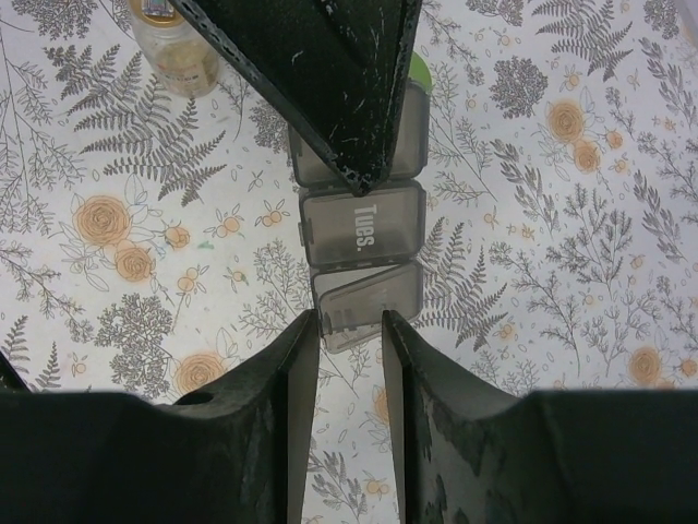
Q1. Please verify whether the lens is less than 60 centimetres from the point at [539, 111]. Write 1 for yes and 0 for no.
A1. 1

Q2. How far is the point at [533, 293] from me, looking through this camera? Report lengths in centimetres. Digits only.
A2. 41.0

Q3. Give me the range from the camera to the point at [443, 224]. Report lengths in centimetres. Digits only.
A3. 39.2

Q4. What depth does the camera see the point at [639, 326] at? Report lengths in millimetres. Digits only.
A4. 435

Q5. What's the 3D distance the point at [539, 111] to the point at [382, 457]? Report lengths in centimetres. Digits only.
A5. 35.7

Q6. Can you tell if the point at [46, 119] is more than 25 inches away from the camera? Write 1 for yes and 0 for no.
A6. 0

